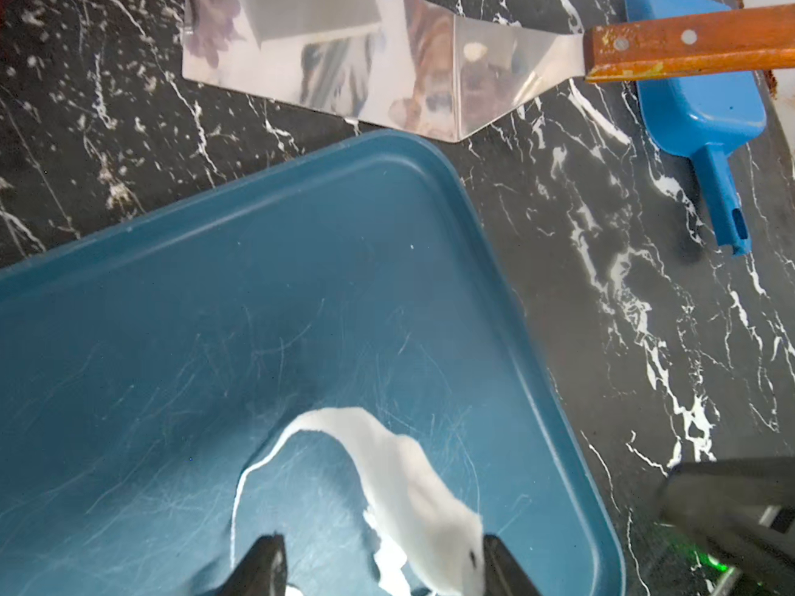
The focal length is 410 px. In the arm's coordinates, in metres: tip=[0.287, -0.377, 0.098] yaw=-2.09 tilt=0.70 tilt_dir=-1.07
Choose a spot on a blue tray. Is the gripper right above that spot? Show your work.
Blue tray: at (44, 419)
Spot straight below the gripper: (305, 481)
Gap right in the picture ≈ -0.087 m
Gap up in the picture ≈ 0.025 m
Picture right, in the arm's axes = (cos(yaw), sin(yaw)) = (cos(-2.09), sin(-2.09)) = (-0.496, -0.868)
Picture up, in the arm's axes = (-sin(yaw), cos(yaw)) = (0.868, -0.496)
Move = gap right × picture right + gap up × picture up = -0.087 × (-0.496, -0.868) + 0.025 × (0.868, -0.496) = (0.065, 0.063) m
New position = tip + move = (0.287, -0.377) + (0.065, 0.063) = (0.352, -0.314) m
Length of the move = √(0.065² + 0.063²) = 0.091 m
Lined up (within 0.02 m)? 0.091 ≥ 0.02, so no
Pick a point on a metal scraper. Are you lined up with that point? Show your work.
Metal scraper: at (319, 39)
Spot straight below the gripper: (305, 481)
Gap right in the picture ≈ 0.003 m
Gap up in the picture ≈ 0.184 m
Picture right, in the arm's axes = (cos(yaw), sin(yaw)) = (cos(-2.09), sin(-2.09)) = (-0.496, -0.868)
Picture up, in the arm's axes = (-sin(yaw), cos(yaw)) = (0.868, -0.496)
Move = gap right × picture right + gap up × picture up = 0.003 × (-0.496, -0.868) + 0.184 × (0.868, -0.496) = (0.158, -0.094) m
New position = tip + move = (0.287, -0.377) + (0.158, -0.094) = (0.445, -0.471) m
Length of the move = √(0.158² + (-0.094)²) = 0.184 m
Lined up (within 0.02 m)? 0.184 ≥ 0.02, so no
